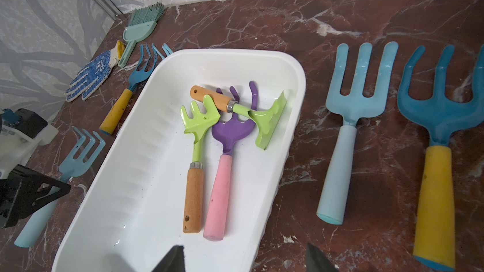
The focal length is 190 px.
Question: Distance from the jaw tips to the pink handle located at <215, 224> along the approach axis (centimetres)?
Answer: 10

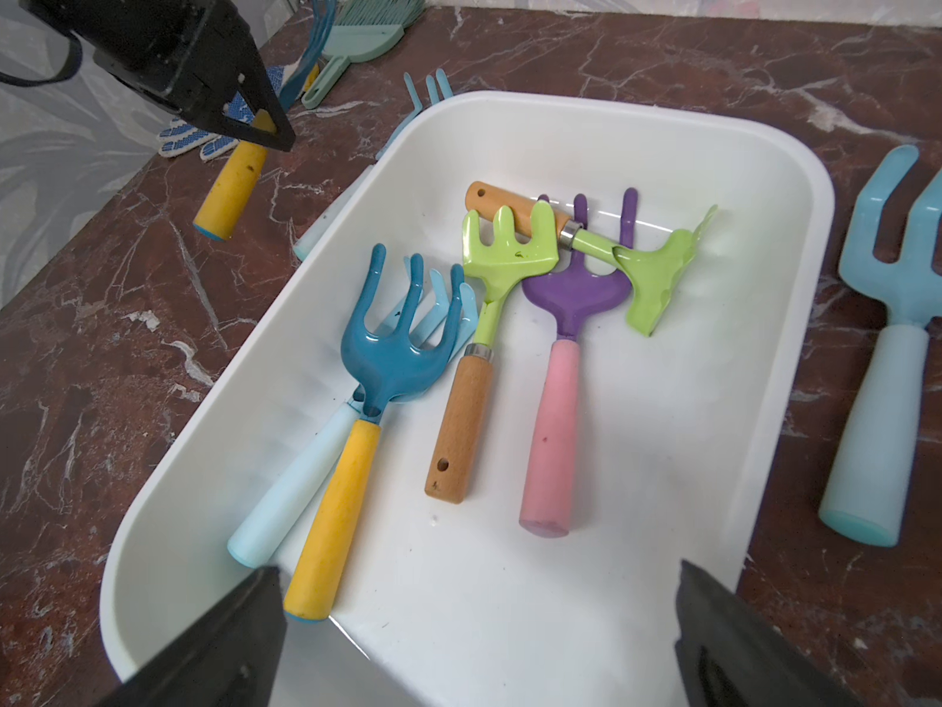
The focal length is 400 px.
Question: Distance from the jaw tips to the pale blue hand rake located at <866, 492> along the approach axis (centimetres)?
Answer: 7

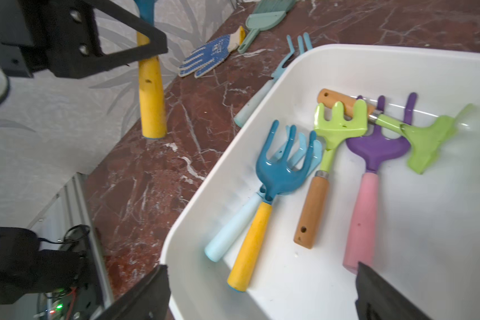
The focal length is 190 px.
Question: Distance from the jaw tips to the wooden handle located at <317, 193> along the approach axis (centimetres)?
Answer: 13

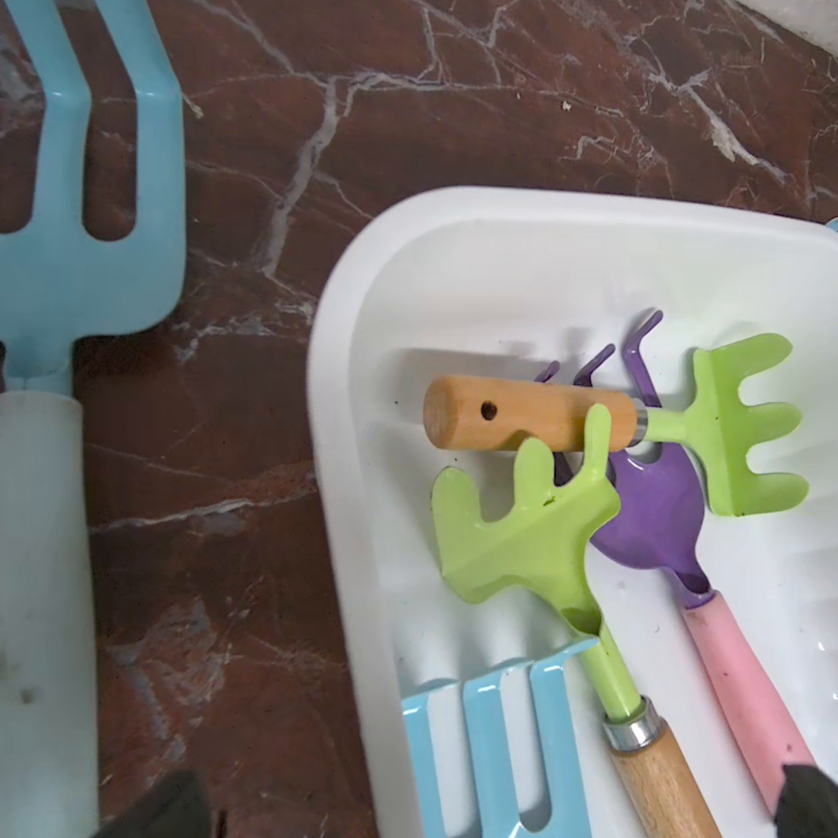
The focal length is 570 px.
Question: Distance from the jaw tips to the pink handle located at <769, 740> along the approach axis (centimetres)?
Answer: 10

